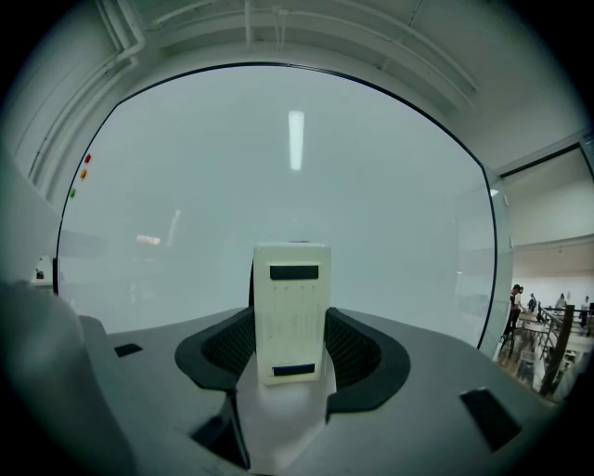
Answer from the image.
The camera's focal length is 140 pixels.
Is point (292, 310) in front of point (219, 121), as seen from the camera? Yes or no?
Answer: Yes
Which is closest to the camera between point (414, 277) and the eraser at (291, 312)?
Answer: eraser at (291, 312)
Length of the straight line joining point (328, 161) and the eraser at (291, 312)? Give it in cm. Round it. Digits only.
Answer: 15
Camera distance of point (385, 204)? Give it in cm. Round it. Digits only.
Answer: 13
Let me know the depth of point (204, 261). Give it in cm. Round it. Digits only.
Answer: 12
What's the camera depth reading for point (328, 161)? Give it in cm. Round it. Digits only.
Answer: 14
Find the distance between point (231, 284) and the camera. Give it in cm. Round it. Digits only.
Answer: 12
